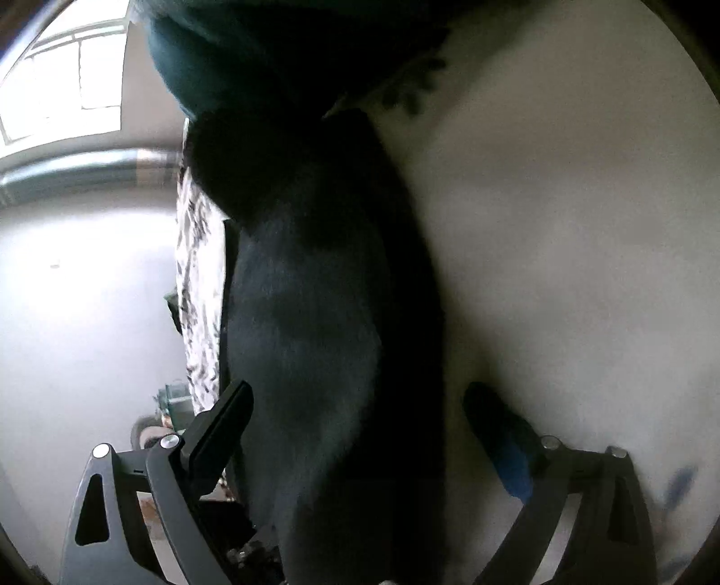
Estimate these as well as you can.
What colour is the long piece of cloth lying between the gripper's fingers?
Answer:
Black or dark grey
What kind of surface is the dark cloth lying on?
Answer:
Pale fabric with a dark leaf-like pattern
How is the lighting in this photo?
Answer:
Dim on the fabric, with a bright, washed-out window
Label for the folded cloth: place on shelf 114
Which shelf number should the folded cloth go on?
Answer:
The folded cloth should go on shelf 114.
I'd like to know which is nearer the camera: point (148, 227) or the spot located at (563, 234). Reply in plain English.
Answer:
The spot located at (563, 234) is nearer.
